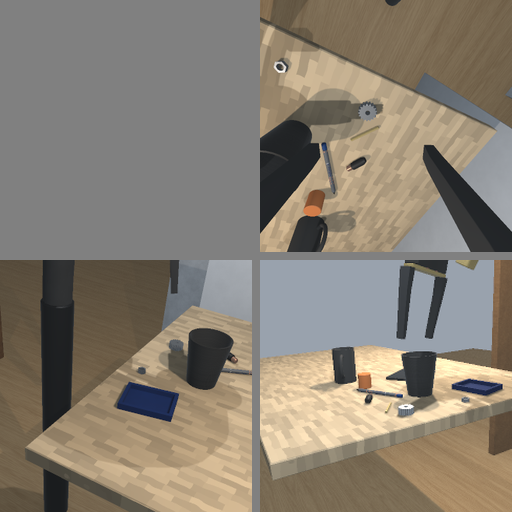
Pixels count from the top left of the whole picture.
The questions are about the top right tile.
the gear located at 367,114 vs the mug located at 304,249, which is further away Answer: mug
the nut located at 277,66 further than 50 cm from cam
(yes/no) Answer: no
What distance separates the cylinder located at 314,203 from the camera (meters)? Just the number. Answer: 0.360
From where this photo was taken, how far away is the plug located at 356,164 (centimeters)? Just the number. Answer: 34.4
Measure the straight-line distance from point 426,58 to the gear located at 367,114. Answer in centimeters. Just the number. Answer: 91.4
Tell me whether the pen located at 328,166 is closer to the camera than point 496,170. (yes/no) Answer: yes
